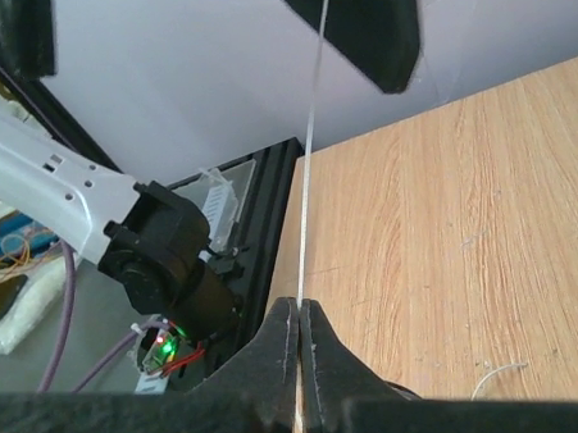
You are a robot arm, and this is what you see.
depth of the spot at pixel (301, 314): 5 inches
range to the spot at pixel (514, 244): 16 inches
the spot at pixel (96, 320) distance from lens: 24 inches
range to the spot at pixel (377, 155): 23 inches
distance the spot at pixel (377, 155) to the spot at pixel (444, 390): 13 inches
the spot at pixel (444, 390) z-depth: 13 inches
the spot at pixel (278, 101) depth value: 28 inches
